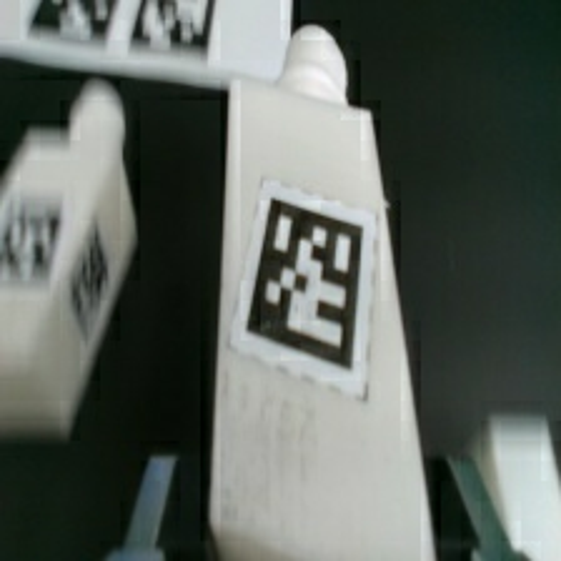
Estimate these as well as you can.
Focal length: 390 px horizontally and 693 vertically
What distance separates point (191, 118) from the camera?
Approximately 8.8 inches.
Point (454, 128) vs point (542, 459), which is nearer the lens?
Point (542, 459).
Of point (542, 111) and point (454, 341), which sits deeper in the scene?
Point (542, 111).
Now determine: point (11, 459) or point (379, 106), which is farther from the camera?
Point (379, 106).
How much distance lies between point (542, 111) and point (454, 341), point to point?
Approximately 4.9 inches.
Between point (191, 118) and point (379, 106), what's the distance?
Approximately 4.3 inches.
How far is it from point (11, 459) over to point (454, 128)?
Approximately 9.4 inches.
